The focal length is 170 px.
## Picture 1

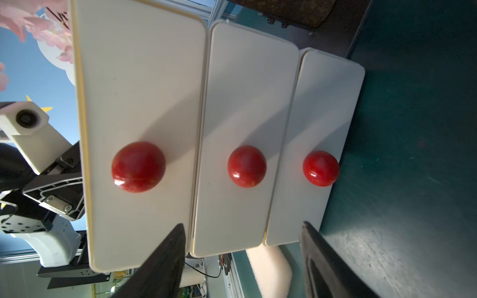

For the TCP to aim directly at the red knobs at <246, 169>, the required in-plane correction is 5 millimeters right and 15 millimeters up.
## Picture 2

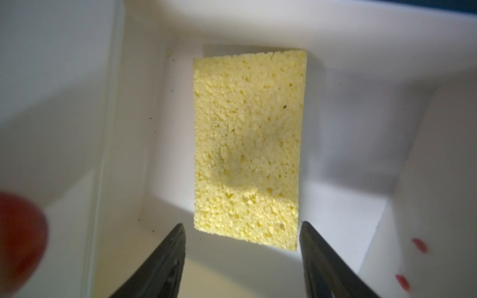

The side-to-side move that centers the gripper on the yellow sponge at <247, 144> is 5 millimeters right.
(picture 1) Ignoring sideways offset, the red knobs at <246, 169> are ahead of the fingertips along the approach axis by 41 millimeters.
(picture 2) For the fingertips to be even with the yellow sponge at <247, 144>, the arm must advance 34 millimeters.
